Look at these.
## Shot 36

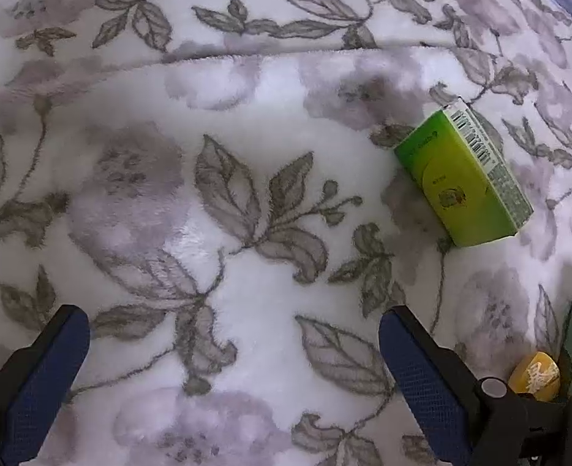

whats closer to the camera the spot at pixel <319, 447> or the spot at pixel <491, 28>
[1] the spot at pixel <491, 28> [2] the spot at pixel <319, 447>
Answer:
[2] the spot at pixel <319, 447>
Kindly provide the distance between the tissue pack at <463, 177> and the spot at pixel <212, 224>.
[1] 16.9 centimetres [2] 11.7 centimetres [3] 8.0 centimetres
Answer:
[2] 11.7 centimetres
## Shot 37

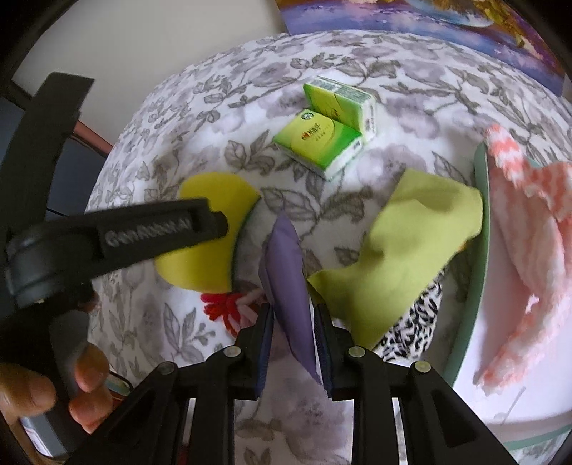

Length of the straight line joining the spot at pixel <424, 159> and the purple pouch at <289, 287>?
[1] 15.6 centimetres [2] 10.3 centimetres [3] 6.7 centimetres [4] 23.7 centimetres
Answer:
[1] 15.6 centimetres
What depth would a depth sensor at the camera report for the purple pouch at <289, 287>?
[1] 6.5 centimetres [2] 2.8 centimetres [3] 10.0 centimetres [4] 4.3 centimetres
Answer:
[3] 10.0 centimetres
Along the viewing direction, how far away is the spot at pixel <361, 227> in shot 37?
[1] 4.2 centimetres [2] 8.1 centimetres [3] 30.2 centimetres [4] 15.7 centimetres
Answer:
[4] 15.7 centimetres
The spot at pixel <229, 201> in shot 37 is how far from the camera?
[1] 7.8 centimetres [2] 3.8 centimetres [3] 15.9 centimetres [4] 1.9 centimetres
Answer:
[3] 15.9 centimetres
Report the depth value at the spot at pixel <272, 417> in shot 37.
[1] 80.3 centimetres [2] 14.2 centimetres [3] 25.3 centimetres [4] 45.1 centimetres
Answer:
[2] 14.2 centimetres
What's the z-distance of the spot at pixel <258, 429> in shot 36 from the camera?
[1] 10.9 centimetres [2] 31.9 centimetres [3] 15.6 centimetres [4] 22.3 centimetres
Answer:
[3] 15.6 centimetres
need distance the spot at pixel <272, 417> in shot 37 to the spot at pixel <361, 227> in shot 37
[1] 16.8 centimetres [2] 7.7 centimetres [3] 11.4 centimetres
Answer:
[1] 16.8 centimetres
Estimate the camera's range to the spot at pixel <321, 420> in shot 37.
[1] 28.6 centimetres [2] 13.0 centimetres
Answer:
[2] 13.0 centimetres
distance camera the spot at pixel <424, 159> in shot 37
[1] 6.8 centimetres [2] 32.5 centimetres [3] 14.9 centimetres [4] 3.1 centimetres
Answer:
[3] 14.9 centimetres
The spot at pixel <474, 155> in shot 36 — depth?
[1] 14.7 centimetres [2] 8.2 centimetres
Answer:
[1] 14.7 centimetres
